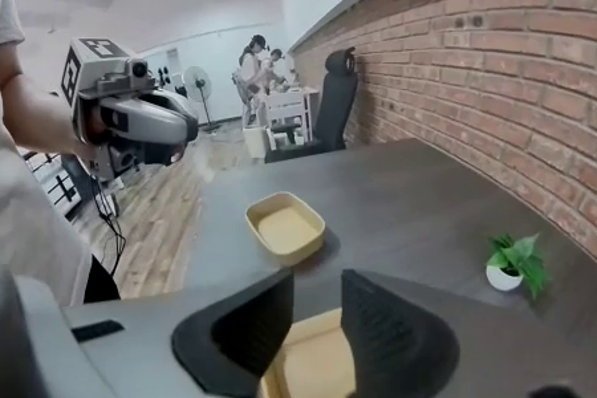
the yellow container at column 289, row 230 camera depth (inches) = 16
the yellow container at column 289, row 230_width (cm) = 12
